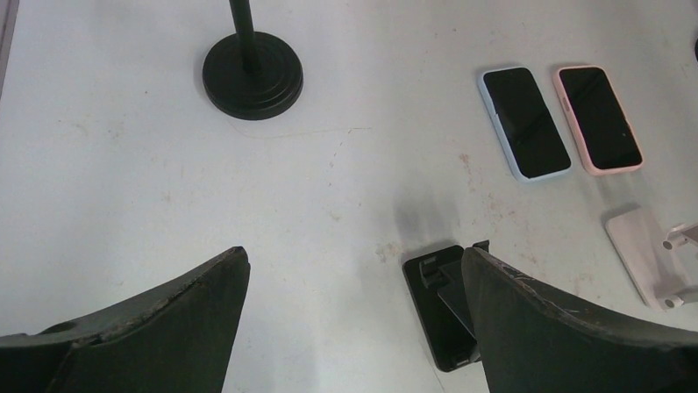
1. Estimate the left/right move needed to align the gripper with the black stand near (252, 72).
It's 11.4 cm to the left.
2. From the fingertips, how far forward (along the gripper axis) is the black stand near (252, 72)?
Roughly 30.8 cm.
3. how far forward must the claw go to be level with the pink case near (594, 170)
That'd be 24.2 cm.
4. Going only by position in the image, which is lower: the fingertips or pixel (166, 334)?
In the image, pixel (166, 334) appears lower than the fingertips.
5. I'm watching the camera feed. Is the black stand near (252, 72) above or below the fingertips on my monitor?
The black stand near (252, 72) appears above the fingertips in the photo.
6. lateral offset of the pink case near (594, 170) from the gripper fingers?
That's 28.8 cm to the right.
